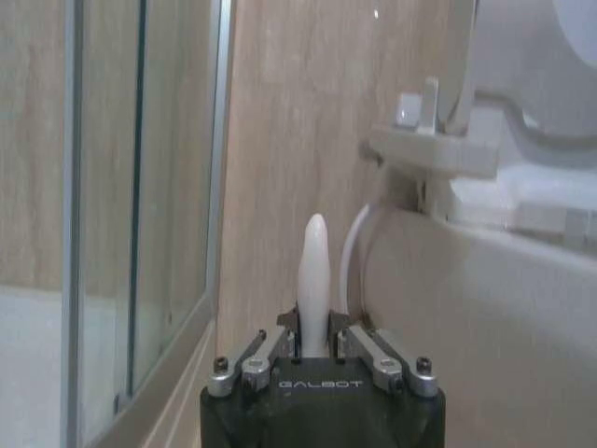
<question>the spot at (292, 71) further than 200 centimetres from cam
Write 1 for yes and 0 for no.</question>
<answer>0</answer>
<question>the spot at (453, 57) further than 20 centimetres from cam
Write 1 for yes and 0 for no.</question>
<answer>1</answer>
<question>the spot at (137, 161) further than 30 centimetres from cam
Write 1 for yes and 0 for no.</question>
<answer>1</answer>
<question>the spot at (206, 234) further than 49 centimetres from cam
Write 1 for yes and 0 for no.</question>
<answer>1</answer>
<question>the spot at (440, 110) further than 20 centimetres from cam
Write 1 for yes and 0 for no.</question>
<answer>1</answer>
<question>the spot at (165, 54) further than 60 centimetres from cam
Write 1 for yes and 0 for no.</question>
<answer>0</answer>
